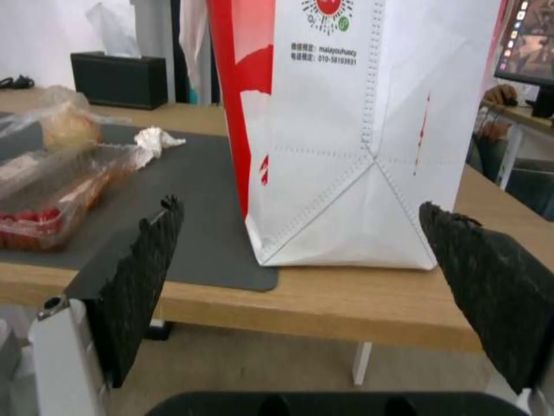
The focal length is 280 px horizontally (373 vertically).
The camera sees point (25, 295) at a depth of 256mm.
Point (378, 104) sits 253mm from the camera.
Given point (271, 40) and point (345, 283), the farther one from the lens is point (345, 283).
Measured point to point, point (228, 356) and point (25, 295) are 1007mm apart.
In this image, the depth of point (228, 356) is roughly 1176mm.
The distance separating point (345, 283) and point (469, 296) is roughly 199mm.
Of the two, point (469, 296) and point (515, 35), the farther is point (515, 35).
